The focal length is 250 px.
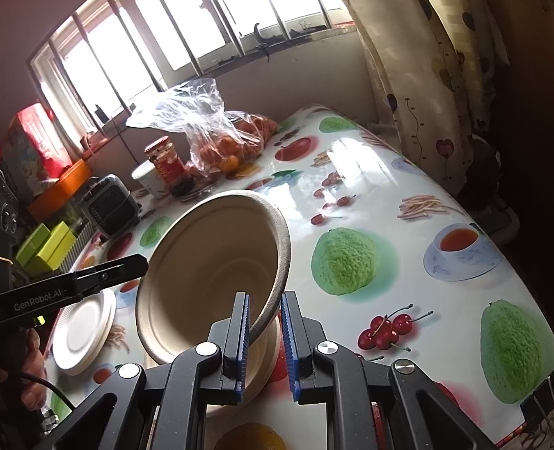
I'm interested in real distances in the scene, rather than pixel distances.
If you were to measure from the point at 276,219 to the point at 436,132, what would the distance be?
48.6 cm

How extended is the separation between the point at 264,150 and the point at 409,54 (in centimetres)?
39.9

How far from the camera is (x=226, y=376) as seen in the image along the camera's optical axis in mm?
70

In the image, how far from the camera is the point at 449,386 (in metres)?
0.125

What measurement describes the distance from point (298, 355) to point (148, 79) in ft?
2.907

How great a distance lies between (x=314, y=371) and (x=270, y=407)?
5.61 inches

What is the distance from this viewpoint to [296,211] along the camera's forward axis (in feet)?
1.159

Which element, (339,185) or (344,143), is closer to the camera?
(339,185)

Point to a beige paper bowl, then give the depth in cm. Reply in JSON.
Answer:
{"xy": [213, 276], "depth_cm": 20.5}

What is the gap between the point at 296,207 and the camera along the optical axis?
359 millimetres

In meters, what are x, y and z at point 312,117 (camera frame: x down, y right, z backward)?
(-0.265, 0.089, -0.577)

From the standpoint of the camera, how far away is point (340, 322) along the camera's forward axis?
0.688 feet

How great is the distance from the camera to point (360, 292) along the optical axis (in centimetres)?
22.3

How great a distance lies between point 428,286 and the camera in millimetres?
193

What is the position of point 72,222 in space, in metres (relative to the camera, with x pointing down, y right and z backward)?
(-0.016, -0.724, -0.682)

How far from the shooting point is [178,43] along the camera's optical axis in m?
0.628

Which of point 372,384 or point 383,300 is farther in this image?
point 383,300

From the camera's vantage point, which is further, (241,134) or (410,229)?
(241,134)
